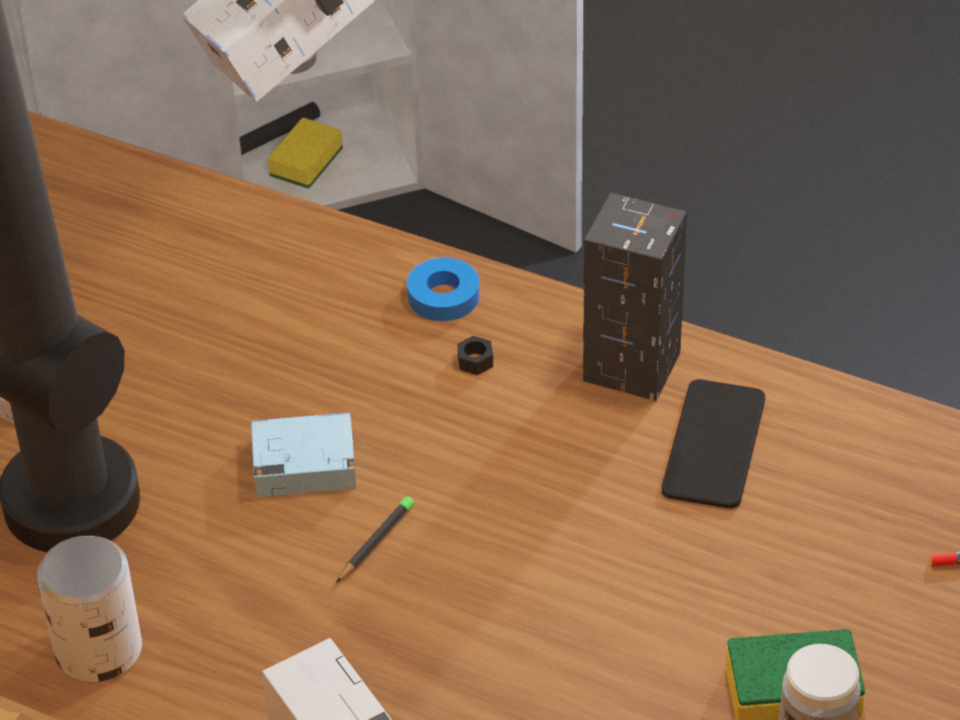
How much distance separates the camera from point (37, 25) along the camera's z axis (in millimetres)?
3216

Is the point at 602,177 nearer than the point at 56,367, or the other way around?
the point at 56,367

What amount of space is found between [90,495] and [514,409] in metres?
0.399

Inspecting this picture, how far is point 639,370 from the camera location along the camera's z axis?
93.66 inches

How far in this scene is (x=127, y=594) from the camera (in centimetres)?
213.6

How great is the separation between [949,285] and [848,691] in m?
1.563

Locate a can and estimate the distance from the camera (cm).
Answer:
[90, 608], 210.9 cm

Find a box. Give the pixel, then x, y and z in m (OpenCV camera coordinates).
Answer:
(633, 295), at (0.137, -0.058, 2.316)

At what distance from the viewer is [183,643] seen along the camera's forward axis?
2209mm

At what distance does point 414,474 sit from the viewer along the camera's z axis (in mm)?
2341

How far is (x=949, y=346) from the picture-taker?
3395 mm

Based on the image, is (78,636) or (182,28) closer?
(78,636)

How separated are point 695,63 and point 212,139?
31.14 inches

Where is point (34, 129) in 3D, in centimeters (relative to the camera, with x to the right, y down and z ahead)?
(-46.3, -24.0, 269.7)

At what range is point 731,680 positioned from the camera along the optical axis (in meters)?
2.145

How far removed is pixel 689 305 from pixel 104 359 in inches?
55.77

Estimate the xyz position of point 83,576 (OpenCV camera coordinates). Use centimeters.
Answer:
(-32.4, 17.7, 212.0)

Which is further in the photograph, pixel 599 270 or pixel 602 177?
pixel 602 177

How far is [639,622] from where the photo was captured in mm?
2214
